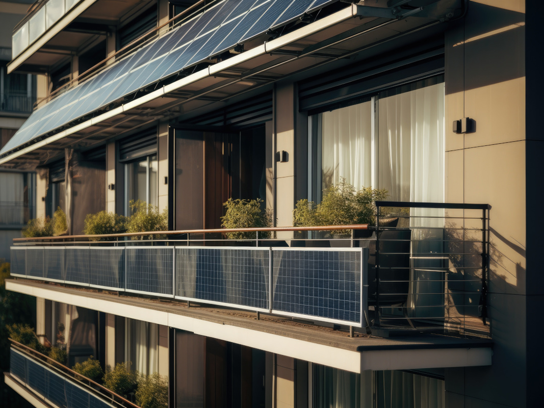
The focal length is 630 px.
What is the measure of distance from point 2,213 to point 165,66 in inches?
1194

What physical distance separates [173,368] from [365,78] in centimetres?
665

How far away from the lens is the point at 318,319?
703cm

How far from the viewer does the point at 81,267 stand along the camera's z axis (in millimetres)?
14601

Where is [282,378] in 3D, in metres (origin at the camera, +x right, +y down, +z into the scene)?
(0.17, 2.87, 10.43)

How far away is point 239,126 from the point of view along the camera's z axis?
41.0 ft

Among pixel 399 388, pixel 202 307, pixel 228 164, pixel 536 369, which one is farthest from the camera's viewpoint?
pixel 228 164

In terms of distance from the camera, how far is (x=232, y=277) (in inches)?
352

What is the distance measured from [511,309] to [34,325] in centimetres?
2742

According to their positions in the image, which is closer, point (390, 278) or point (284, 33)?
point (390, 278)

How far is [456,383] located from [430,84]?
12.2 ft

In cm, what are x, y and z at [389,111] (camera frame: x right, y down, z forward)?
(166, -130, 894)

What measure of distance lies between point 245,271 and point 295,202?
223cm

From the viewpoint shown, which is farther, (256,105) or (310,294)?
(256,105)

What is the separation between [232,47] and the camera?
9381 millimetres

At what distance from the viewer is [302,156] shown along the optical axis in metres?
10.5

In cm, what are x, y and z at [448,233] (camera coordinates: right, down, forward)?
(206, 34, 740)

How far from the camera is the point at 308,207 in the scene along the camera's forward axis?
30.6 feet

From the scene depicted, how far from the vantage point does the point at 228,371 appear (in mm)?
12567

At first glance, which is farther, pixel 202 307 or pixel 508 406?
pixel 202 307

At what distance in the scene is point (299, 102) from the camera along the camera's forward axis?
10.6 meters

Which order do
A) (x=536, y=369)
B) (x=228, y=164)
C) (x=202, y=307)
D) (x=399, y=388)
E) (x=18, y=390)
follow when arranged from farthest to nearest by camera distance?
(x=18, y=390), (x=228, y=164), (x=202, y=307), (x=399, y=388), (x=536, y=369)

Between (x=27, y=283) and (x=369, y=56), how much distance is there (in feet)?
47.5
